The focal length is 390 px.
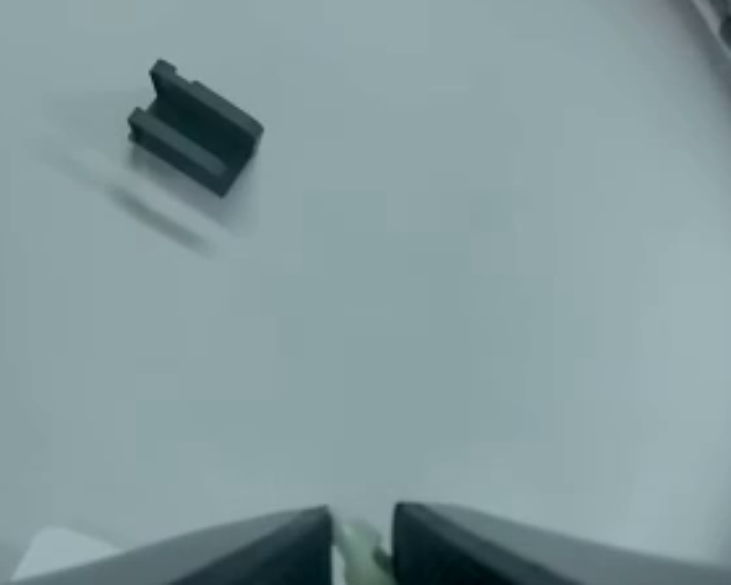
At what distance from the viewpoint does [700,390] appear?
3.622 ft

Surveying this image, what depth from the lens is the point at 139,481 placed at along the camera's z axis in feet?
1.761

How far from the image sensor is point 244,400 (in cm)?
59.5

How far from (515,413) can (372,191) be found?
0.545 metres

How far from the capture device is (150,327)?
54.3 cm

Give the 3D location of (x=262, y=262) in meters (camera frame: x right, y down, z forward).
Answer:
(-0.160, -0.048, 0.600)

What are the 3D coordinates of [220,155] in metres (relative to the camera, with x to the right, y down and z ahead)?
(-0.213, -0.205, 0.548)

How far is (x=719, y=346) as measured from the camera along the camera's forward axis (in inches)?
44.78

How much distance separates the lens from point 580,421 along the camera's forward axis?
867 millimetres

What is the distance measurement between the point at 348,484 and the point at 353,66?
0.742 m

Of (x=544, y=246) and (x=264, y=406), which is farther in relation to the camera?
(x=544, y=246)

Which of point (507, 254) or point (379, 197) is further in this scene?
point (507, 254)

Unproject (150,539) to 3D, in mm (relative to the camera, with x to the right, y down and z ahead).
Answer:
(-364, 415, 540)

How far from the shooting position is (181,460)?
560 millimetres

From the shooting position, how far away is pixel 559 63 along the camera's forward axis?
80.2cm

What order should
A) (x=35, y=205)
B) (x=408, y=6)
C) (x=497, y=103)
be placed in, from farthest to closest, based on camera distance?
(x=497, y=103) > (x=408, y=6) > (x=35, y=205)

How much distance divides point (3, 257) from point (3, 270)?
0.064 ft

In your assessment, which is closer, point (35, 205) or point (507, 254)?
point (35, 205)

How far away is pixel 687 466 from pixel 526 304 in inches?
42.61

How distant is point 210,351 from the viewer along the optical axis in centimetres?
57.5

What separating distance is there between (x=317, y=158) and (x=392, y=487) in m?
0.609

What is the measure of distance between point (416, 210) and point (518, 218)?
0.232 m

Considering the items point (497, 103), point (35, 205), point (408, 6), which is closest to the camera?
point (35, 205)
